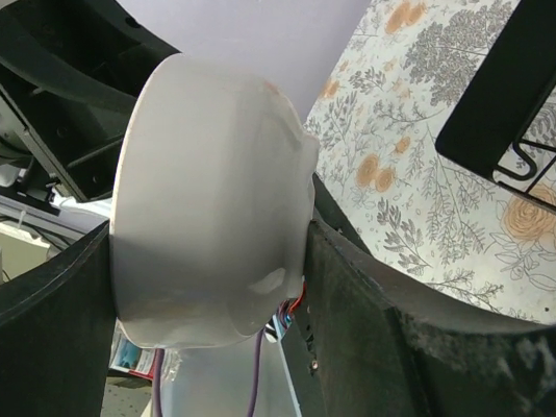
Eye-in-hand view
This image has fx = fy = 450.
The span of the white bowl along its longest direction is 3.4in.
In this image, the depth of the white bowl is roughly 4.9in.
